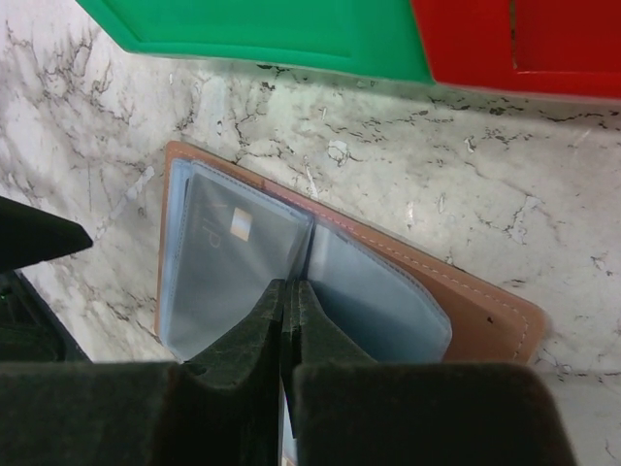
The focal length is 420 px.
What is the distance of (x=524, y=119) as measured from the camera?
3.87 inches

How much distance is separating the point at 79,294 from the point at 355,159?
266 mm

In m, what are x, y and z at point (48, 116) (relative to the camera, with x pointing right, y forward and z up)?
(-0.184, 0.293, 0.082)

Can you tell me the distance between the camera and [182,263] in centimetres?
18.3

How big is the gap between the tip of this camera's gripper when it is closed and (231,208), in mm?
38

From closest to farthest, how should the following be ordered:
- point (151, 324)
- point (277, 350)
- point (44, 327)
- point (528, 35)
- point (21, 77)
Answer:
point (528, 35)
point (277, 350)
point (151, 324)
point (21, 77)
point (44, 327)

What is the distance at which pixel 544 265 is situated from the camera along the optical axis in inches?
3.94

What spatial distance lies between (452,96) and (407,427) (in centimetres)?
9.7

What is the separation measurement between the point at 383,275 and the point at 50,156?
0.283 metres

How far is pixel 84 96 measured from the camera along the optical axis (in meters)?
0.250

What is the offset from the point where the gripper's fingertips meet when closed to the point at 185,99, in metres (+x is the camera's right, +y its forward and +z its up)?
(-0.048, 0.034, 0.078)

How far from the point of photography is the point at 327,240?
13.8 centimetres

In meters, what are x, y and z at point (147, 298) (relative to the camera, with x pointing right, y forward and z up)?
(-0.093, 0.238, -0.037)

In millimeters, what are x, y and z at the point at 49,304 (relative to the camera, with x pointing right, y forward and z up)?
(-228, 363, -62)

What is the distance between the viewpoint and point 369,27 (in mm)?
76

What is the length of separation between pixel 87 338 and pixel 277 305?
261mm

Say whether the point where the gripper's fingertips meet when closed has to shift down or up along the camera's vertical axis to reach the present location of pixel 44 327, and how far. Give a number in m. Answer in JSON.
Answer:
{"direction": "down", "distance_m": 0.063}

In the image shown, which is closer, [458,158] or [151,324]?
[458,158]

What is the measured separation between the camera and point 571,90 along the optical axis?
0.065 meters

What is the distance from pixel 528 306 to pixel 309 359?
0.197ft

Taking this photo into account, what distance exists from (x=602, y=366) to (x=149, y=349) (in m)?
0.224

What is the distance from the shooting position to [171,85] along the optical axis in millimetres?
189

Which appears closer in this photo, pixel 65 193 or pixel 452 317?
pixel 452 317

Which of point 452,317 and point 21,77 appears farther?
point 21,77

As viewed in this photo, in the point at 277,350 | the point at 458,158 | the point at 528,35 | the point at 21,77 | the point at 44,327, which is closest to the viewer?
the point at 528,35

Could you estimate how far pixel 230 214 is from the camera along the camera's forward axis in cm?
15.8

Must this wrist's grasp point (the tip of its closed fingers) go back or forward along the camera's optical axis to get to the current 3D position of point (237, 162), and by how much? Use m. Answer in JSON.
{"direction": "forward", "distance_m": 0.019}
